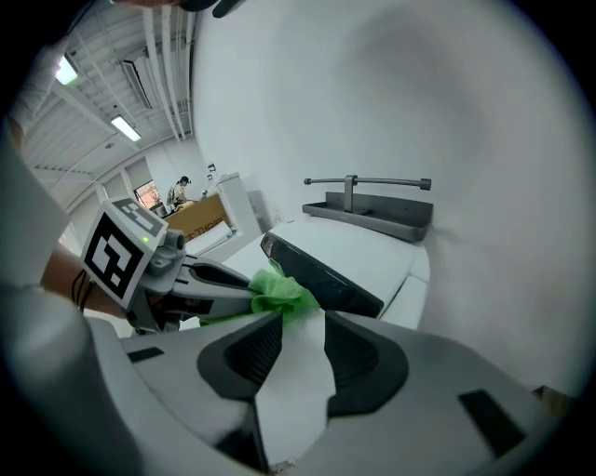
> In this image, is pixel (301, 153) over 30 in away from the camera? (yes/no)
No.
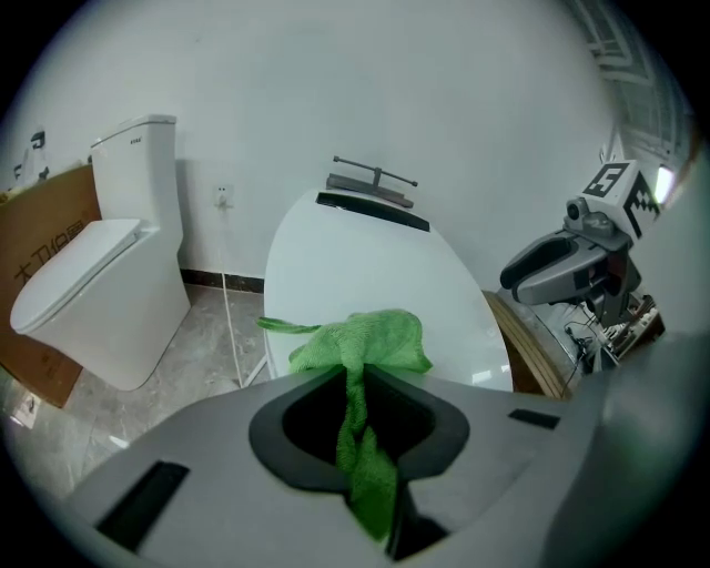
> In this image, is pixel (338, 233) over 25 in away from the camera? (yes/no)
No.
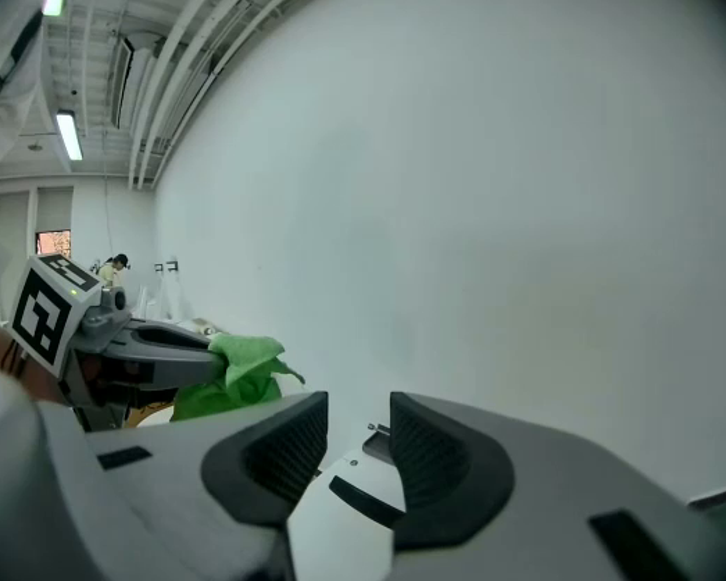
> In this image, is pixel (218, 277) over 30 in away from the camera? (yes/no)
Yes.
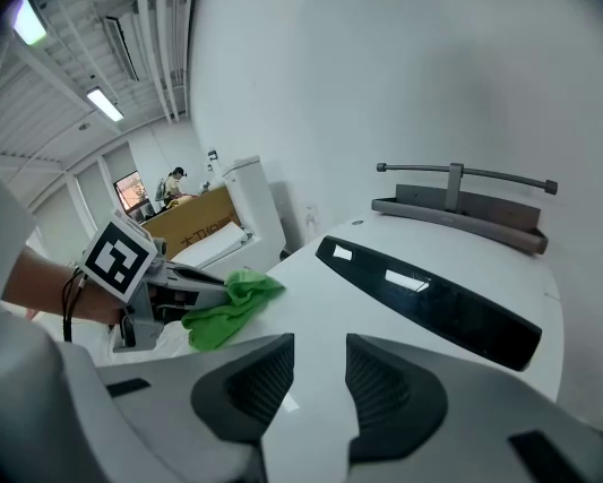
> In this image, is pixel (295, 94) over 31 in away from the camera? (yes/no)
No.
